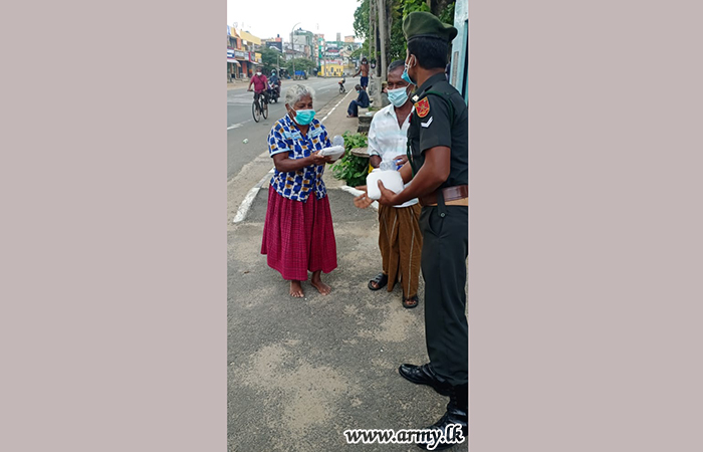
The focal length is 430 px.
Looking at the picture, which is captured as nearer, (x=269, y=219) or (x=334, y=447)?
(x=334, y=447)

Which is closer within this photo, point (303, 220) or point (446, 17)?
point (303, 220)

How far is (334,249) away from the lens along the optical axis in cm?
350

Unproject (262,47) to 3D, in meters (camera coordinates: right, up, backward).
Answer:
(-11.31, 22.69, -54.91)

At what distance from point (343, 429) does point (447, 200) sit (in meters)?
1.22

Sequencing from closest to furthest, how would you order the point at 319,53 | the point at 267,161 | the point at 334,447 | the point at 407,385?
the point at 334,447 → the point at 407,385 → the point at 267,161 → the point at 319,53

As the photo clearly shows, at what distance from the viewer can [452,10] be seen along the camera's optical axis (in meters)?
6.32

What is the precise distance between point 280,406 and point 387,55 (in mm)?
11959

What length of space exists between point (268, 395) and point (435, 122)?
166cm

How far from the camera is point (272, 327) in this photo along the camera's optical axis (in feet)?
9.82

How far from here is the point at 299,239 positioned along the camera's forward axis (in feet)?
10.8

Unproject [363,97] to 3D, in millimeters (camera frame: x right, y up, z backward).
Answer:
(344, 3816, -12852)

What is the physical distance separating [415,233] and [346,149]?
3.79 meters

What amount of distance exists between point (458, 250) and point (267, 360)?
141cm

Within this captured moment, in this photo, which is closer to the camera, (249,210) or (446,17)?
(249,210)

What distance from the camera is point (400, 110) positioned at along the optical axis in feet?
10.0

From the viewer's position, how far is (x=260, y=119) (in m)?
14.6

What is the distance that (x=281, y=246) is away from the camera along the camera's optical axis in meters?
3.39

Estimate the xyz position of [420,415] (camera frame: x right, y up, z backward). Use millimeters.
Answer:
(350, -962, -2191)

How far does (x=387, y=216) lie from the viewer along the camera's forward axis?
329 centimetres

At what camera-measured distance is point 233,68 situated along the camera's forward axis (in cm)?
3828

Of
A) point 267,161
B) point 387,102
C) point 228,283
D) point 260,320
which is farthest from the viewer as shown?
point 387,102

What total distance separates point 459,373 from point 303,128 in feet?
6.44
